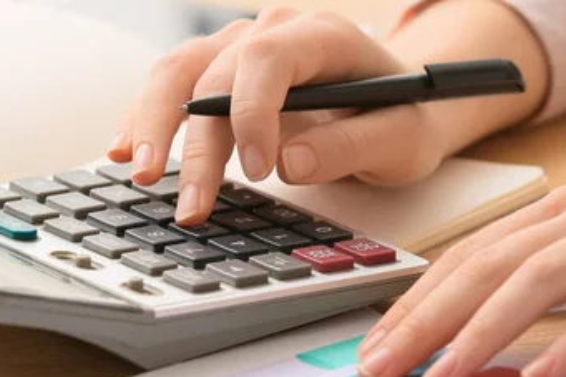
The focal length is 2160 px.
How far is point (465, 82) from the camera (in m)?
0.854
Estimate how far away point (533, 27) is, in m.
1.024
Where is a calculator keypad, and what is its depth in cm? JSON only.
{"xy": [160, 239], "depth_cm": 77.1}
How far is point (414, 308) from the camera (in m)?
0.741
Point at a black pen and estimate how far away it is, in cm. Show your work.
Location: (390, 90)
Opposite edges: (185, 110), (520, 73)
Span in the image = sqrt((520 - 185)^2 + (110 - 73)^2) = 337 px
Physical span ≈ 13.3 cm
Depth = focal length * physical span / span in the image = 2160 * 13.3 / 337 = 85.2 cm
